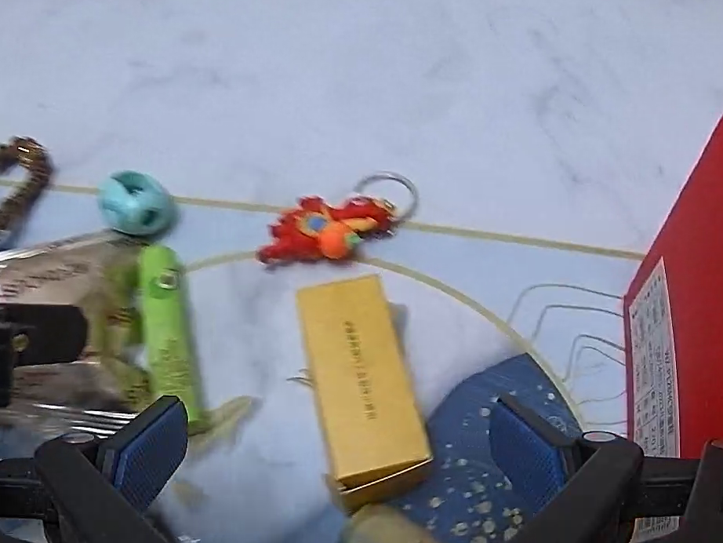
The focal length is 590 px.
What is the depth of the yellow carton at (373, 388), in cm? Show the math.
Actual size ~ 3.0 cm
Endpoints: (317, 402), (408, 380)
Size in pixels = sqrt((408 - 317)**2 + (402 - 380)**2) = 94 px
Distance = focal length * actual size / size in pixels = 590 * 3.0 / 94 = 18.8 cm
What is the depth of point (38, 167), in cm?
28.5
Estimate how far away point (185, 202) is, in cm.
27.5
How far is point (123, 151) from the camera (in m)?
0.298
